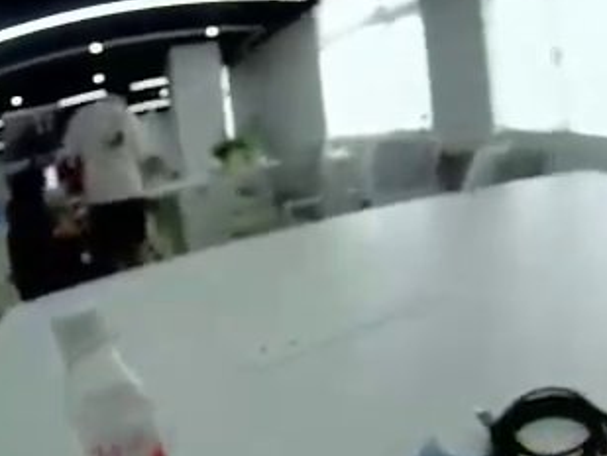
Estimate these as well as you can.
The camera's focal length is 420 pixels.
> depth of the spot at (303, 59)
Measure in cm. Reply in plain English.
Somewhere near 485.8 cm.
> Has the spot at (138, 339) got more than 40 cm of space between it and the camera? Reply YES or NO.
YES.
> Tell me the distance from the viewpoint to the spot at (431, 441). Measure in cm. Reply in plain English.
24.6 cm or so.
